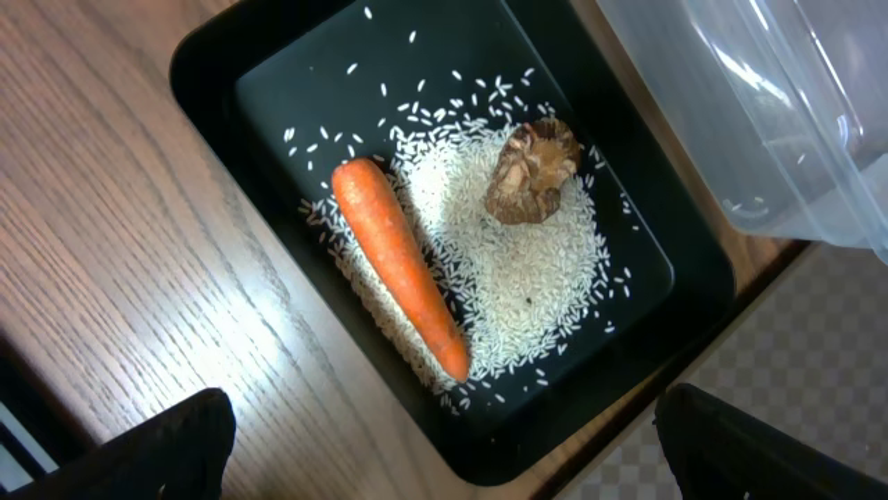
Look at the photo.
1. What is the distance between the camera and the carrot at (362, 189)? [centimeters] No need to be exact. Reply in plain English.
The distance from the camera to the carrot at (362, 189) is 23 centimeters.
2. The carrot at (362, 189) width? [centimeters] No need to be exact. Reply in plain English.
The breadth of the carrot at (362, 189) is about 2 centimeters.
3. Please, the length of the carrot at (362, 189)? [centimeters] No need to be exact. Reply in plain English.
Judging from the image, the carrot at (362, 189) is about 13 centimeters long.
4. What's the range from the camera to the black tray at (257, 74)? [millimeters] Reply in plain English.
In camera coordinates, the black tray at (257, 74) has a depth of 245 millimeters.
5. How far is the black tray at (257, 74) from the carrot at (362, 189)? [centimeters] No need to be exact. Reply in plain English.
The vector from the black tray at (257, 74) to the carrot at (362, 189) has a length of 9 centimeters.
